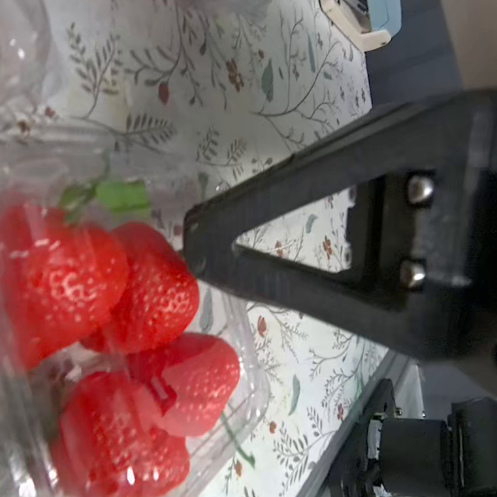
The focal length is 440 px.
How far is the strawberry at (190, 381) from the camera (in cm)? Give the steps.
True size ≈ 3.1 cm
Edges: (174, 341), (210, 430)
Apparent size = √((210 - 174)² + (430 - 341)²) = 96 px
Distance from the camera = focal length · true size / apparent size = 440 · 3.1 / 96 = 14.2 cm
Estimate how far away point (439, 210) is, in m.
0.109
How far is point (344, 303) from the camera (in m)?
0.123
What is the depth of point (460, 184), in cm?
10.7
